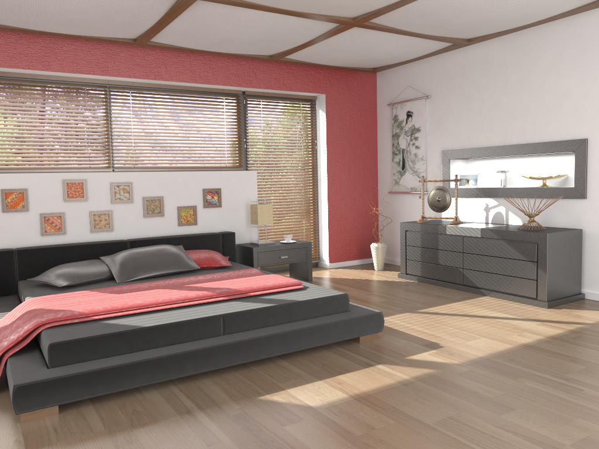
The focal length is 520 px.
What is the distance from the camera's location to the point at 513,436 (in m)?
2.13

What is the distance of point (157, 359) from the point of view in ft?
8.76

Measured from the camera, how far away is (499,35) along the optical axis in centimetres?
476

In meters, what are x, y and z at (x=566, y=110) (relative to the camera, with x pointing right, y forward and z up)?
(2.33, 4.52, 0.99)

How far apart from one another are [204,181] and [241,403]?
318 cm

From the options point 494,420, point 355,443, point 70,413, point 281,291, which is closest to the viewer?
point 355,443

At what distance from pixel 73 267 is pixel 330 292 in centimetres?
205

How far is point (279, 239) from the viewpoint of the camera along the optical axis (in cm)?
617

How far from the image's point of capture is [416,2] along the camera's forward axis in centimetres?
383

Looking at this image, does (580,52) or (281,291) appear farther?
(580,52)

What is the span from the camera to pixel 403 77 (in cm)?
618

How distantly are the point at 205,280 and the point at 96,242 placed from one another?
4.36 ft

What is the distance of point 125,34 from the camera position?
4486 mm

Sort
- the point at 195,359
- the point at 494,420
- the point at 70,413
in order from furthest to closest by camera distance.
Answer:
the point at 195,359
the point at 70,413
the point at 494,420

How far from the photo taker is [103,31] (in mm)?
4285

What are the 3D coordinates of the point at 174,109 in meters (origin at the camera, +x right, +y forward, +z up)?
(-1.31, 5.40, 1.20)

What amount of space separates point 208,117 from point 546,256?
3.60 metres

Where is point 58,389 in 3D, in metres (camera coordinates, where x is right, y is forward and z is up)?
(-1.13, 2.42, -0.77)

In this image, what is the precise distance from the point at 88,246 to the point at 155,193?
0.83m

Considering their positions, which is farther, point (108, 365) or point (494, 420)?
point (108, 365)

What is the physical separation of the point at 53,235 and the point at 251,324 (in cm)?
246

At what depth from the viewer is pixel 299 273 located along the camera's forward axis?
225 inches

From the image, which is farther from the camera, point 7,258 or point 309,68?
point 309,68
